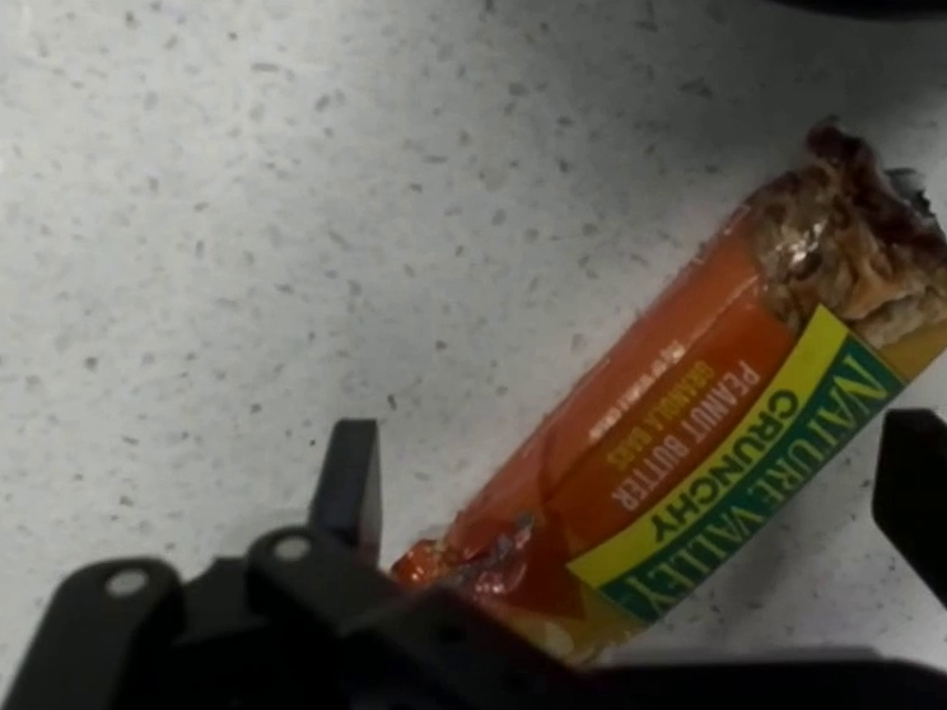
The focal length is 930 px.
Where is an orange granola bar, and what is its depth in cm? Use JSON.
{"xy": [651, 421], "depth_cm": 17.0}
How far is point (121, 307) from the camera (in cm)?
17.5
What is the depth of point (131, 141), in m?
0.165
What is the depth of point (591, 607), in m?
0.179
